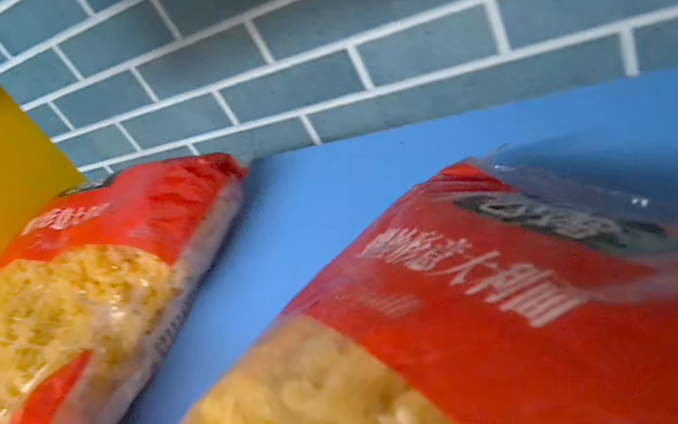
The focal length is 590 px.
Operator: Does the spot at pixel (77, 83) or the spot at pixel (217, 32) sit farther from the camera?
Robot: spot at pixel (77, 83)
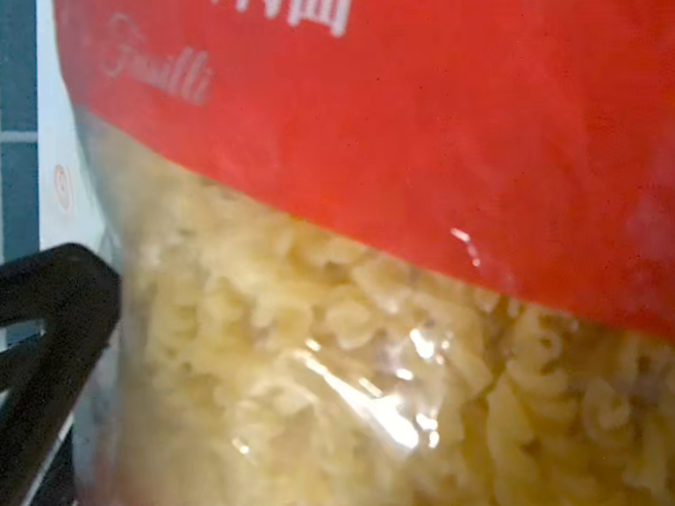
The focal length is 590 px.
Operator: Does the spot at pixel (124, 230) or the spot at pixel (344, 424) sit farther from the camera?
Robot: spot at pixel (124, 230)
